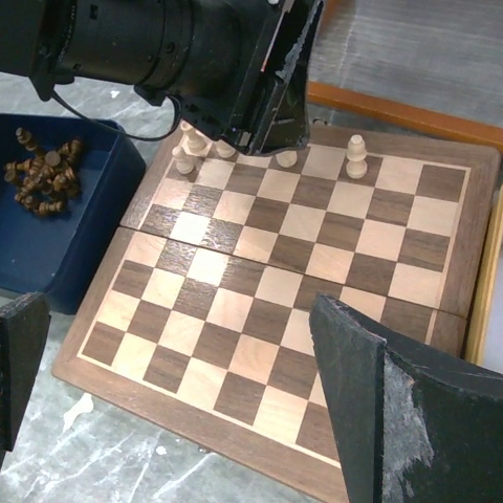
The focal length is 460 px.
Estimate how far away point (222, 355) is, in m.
0.344
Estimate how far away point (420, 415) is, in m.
0.078
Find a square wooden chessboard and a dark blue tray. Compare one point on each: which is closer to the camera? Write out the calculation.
Square wooden chessboard: at (250, 235), depth ≈ 38.1 cm
Dark blue tray: at (9, 254), depth ≈ 48.5 cm
Compare the depths: 38.1 < 48.5
Answer: square wooden chessboard
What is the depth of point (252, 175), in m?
0.407
